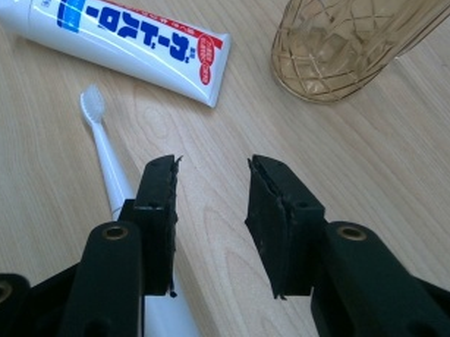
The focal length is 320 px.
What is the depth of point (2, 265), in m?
0.18
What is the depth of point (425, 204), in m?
0.20
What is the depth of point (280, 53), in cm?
21.0
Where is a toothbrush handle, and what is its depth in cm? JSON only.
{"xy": [116, 180], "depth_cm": 19.3}
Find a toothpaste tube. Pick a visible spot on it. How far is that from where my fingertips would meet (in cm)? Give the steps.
Where the fingertips would meet: at (210, 179), depth: about 11.2 cm
Toothpaste tube: at (166, 52), depth: about 20.5 cm
Forward = object depth - fingertip depth = 20.5 - 11.2 = 9.3 cm
Right of the fingertips: about -2.1 cm
Down from the fingertips: about -7.7 cm
Straight-line distance = sqrt(forward^2 + right^2 + down^2) = sqrt(9.3^2 + (-2.1)^2 + (-7.7)^2) = 12.3 cm
